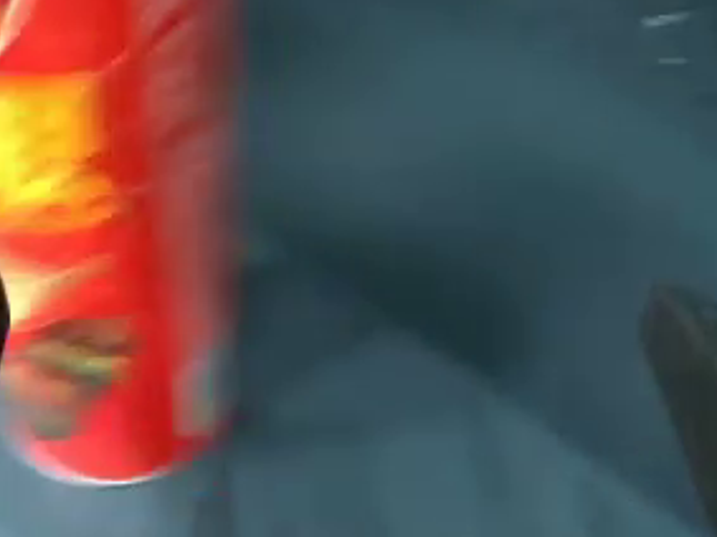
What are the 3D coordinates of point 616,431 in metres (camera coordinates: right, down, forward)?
(0.083, 0.054, 0.278)

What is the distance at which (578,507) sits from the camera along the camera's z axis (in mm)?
257

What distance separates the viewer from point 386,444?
26.2 centimetres

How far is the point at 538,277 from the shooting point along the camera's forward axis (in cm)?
31.9

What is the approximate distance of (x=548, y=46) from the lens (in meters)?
0.382

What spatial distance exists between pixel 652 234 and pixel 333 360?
146 mm

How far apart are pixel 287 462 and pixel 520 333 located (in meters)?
0.099

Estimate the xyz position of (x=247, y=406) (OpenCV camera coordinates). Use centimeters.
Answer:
(-3.6, 4.5, 26.3)

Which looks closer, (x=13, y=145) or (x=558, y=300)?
(x=13, y=145)

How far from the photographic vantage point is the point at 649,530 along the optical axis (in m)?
0.256

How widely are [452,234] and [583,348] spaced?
6.6 cm

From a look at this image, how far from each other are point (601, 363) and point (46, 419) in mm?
187

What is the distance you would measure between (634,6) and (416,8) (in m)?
0.097

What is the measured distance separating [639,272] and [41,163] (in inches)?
9.71

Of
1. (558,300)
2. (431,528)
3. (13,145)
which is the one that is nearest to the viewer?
(13,145)

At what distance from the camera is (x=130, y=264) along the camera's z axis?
16.7 centimetres

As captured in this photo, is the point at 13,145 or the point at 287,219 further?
the point at 287,219

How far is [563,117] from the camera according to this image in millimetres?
382

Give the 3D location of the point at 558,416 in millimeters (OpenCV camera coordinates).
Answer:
(65, 49, 279)

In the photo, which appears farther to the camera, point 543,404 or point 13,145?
point 543,404

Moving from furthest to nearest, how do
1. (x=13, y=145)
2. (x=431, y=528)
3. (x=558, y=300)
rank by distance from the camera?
1. (x=558, y=300)
2. (x=431, y=528)
3. (x=13, y=145)

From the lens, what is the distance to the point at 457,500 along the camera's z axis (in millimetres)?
252

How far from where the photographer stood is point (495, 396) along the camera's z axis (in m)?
0.281
